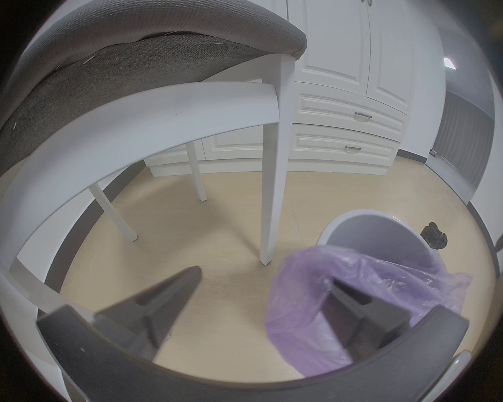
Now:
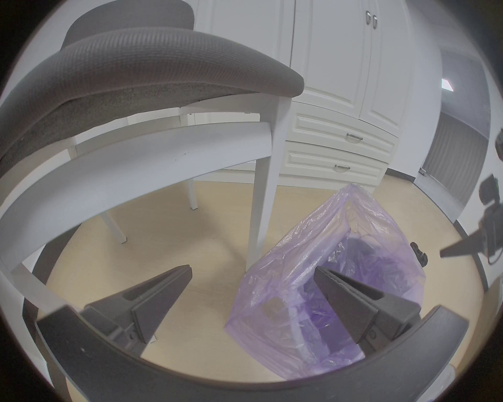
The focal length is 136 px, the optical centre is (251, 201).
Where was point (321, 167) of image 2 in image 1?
[331, 149]
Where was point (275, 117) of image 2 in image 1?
[279, 79]
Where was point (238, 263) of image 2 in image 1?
[252, 253]
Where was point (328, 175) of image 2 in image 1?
[339, 157]
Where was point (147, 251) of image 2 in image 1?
[158, 247]
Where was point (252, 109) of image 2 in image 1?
[253, 76]
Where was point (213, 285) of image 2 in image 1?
[227, 277]
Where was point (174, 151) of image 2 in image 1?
[165, 110]
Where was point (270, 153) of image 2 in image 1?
[278, 119]
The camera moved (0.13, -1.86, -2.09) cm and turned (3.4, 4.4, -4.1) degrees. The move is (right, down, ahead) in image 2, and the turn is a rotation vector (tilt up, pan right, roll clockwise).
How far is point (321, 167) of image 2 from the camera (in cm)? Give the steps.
In image 1: (331, 149)
Lens distortion: too large to triangulate
Depth ~ 69.1 cm
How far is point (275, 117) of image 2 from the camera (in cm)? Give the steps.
In image 1: (279, 79)
Lens distortion: too large to triangulate
Depth ~ 12.9 cm
